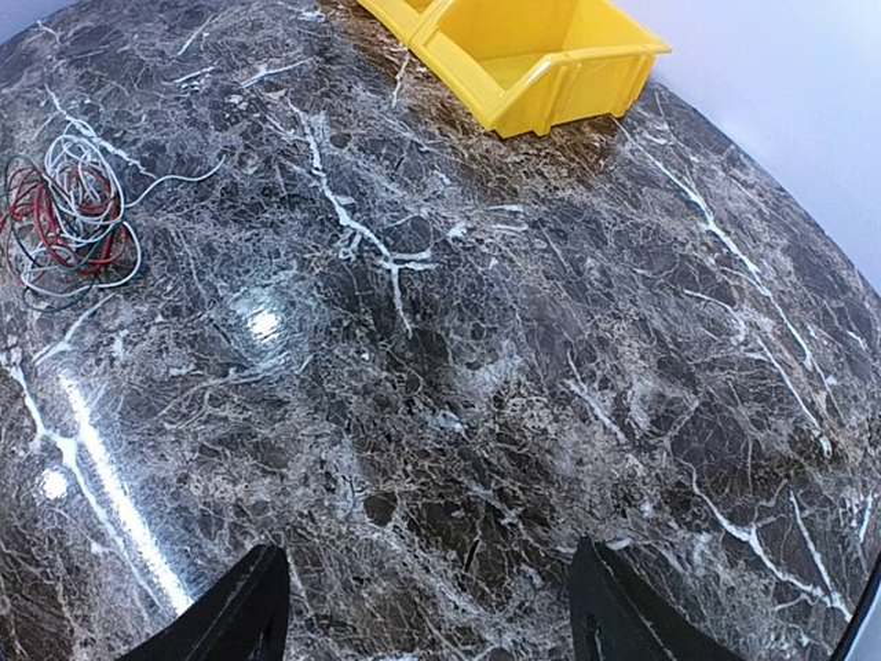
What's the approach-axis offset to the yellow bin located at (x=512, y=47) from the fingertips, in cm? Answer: Estimated 38.8 cm.
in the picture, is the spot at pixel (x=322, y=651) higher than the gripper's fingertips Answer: No.
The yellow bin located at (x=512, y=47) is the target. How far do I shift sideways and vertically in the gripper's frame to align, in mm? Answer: Move the gripper 76 mm right and 160 mm up.
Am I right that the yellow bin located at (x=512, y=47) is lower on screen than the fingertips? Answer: No.
